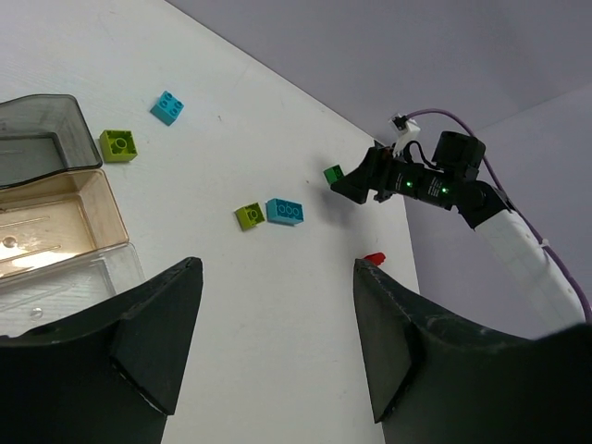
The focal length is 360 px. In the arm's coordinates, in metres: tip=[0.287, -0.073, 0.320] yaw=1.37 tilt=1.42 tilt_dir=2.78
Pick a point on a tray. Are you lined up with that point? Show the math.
Tray: pixel (66, 191)
Where the gripper would land if it went straight down: (55, 345)
Gap right in the image ~ -0.035 m (measured in the arm's xy plane; from this camera angle, the point appears right of the landing spot)
Gap up in the image ~ 0.149 m
Image right, in the arm's axes = (cos(yaw), sin(yaw)) = (cos(1.37), sin(1.37)) = (0.199, 0.980)
Image up, in the arm's axes = (-sin(yaw), cos(yaw)) = (-0.980, 0.199)
Move = gap right * image right + gap up * image up = -0.035 * (0.199, 0.980) + 0.149 * (-0.980, 0.199) = (-0.153, -0.005) m
New position = tip + move = (0.287, -0.073) + (-0.153, -0.005) = (0.134, -0.078) m
Distance to move = sqrt((-0.153)**2 + (-0.005)**2) = 0.153 m
Lined up (within 0.02 m)? 0.153 >= 0.02, so no
